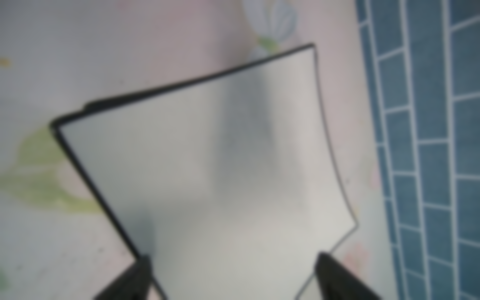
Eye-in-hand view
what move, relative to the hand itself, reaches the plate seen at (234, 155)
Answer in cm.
0.2 centimeters to the right; 2.6 centimeters up; 7.7 centimeters forward

